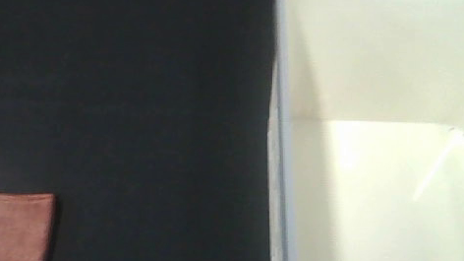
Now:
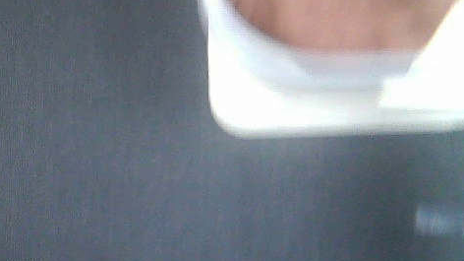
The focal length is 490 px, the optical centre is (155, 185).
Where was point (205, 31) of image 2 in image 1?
out of view
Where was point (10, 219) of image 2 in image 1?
out of view
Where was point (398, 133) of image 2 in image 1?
out of view
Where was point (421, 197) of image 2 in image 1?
out of view
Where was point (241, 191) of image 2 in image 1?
out of view
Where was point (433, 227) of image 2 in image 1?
out of view
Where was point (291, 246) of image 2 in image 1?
out of view
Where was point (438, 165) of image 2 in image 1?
out of view
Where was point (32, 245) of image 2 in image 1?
out of view
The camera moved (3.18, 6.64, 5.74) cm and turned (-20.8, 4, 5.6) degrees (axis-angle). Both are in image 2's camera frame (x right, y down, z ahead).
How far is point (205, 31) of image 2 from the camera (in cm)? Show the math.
Same point in image 1: out of view, so can't triangulate
Depth by eye ≈ 42.9 cm
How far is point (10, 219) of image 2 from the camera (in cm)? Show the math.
Same point in image 1: out of view, so can't triangulate
Depth by eye ≈ 41.8 cm
